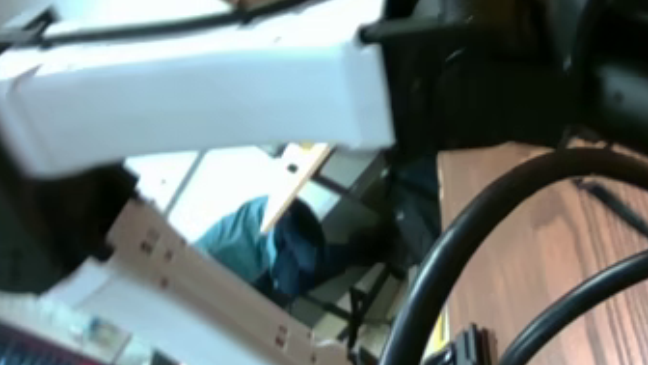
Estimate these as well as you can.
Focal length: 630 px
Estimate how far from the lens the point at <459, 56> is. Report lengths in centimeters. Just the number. 23.3
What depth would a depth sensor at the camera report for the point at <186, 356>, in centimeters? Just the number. 37.7
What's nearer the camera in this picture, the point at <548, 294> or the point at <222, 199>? point at <548, 294>
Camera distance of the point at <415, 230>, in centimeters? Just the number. 239.4
